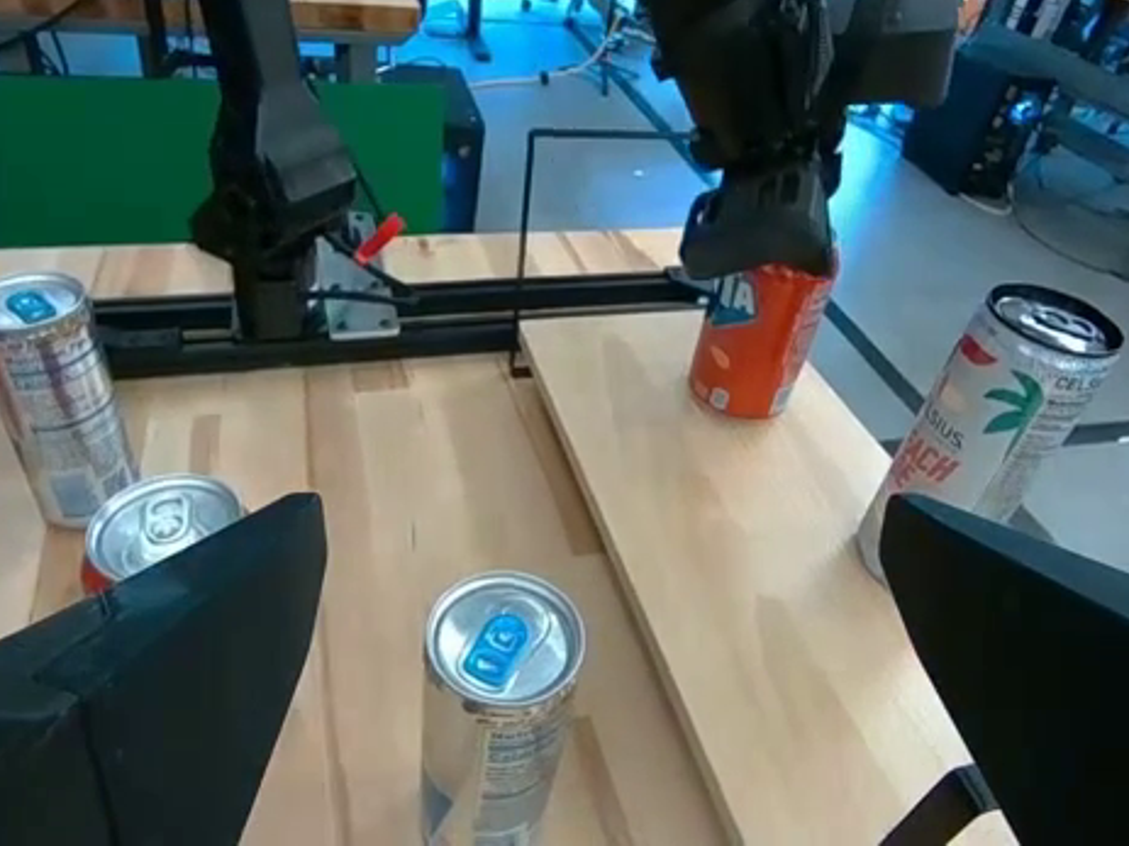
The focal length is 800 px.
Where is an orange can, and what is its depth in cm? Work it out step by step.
Position in the image: (766, 301)
Edges: (706, 321), (809, 353)
Size in the image = sqrt((809 - 706)**2 + (353 - 321)**2) = 108 px
Real size ~ 6.5 cm
Distance from the camera = focal length * real size / size in the image = 800 * 6.5 / 108 = 48.1 cm
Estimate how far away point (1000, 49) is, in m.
3.039
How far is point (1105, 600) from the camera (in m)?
0.073
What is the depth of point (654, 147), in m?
3.230
